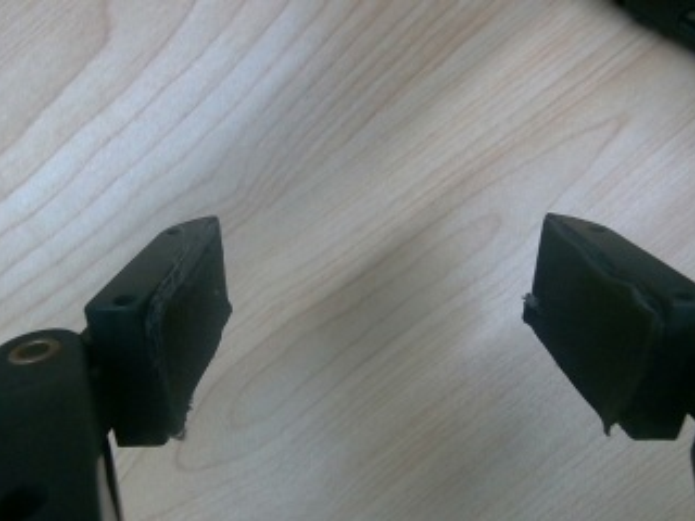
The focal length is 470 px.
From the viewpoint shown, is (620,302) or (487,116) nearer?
(620,302)

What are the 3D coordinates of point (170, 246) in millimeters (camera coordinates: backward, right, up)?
(-93, -35, 3)

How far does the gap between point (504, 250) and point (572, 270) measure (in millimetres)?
55

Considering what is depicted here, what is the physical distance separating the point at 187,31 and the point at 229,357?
0.337ft

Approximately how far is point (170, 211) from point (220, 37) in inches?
2.22

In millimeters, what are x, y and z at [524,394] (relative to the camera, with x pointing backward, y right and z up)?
(-146, 55, -41)

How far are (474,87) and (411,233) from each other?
49 millimetres

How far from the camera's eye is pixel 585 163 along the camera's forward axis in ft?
0.476

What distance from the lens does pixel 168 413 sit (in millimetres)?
77

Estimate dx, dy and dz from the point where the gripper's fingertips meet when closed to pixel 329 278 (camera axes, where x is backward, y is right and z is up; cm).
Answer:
(-3.9, -1.1, -1.0)

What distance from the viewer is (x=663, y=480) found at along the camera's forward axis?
0.475ft

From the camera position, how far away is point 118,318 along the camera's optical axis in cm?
7.1

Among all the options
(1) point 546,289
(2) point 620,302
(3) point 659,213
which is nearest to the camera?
(2) point 620,302

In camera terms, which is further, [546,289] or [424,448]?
[424,448]

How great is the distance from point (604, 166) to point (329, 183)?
8.6cm

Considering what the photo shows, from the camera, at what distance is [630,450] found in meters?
0.145

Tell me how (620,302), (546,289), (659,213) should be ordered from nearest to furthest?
(620,302)
(546,289)
(659,213)

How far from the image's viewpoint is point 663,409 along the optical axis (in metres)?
0.075

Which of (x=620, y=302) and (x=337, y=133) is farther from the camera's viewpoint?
(x=337, y=133)

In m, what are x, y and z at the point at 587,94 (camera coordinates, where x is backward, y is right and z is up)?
(-0.145, 0.075, 0.052)

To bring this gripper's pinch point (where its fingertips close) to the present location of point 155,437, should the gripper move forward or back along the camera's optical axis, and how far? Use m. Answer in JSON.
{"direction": "back", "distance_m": 0.029}

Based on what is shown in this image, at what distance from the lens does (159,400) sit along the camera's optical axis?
0.250 ft

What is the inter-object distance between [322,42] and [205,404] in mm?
119

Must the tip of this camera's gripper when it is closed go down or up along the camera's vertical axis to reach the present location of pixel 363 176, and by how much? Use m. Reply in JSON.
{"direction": "up", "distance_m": 0.021}

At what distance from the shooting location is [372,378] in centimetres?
14.6

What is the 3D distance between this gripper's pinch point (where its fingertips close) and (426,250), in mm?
43

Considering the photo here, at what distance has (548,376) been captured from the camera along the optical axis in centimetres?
14.5
